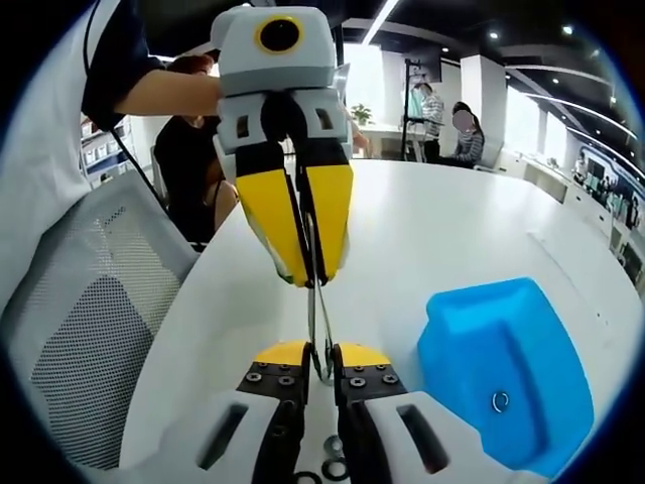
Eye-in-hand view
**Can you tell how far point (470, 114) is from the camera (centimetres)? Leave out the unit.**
132.8

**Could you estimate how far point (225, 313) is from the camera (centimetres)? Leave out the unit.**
18.5

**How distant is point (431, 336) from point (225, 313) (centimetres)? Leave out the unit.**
17.9

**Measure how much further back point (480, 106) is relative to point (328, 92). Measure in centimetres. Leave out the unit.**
220.7

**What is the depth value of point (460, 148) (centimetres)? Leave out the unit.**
168.3

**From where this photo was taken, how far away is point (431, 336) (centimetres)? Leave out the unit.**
11.9

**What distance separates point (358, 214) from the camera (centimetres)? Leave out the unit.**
33.8

